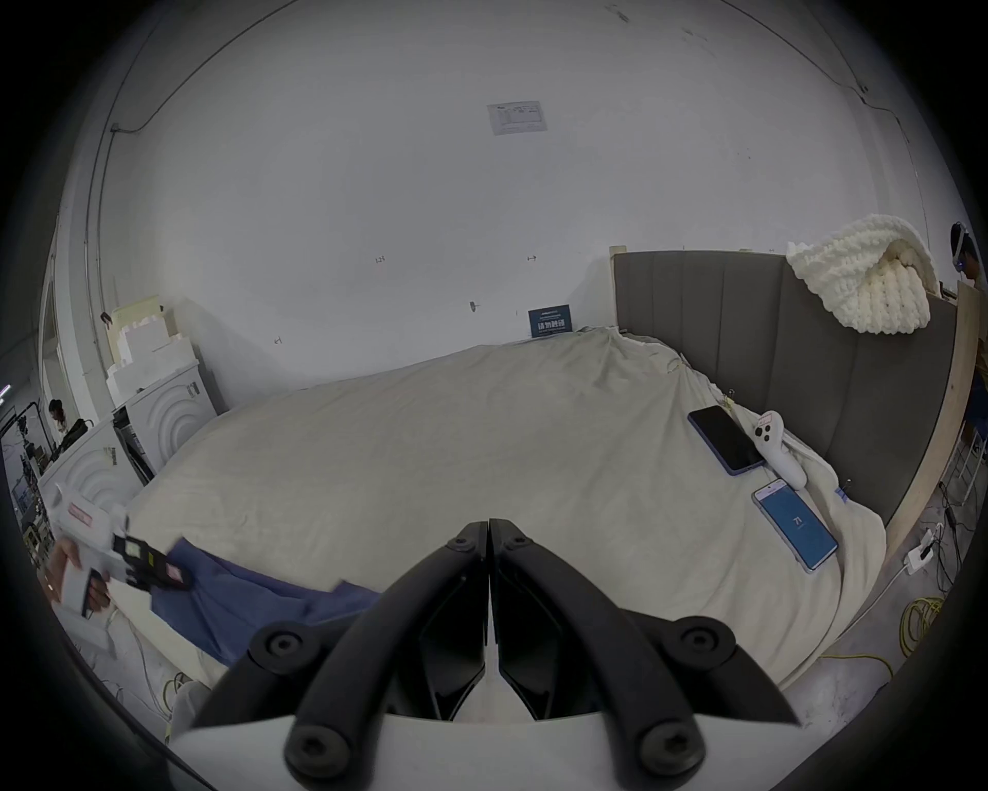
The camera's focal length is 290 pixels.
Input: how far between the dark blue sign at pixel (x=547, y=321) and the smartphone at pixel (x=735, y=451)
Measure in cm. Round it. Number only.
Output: 95
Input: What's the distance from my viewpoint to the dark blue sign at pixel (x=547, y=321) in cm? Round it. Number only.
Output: 120
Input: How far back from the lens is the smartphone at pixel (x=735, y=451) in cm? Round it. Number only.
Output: 36
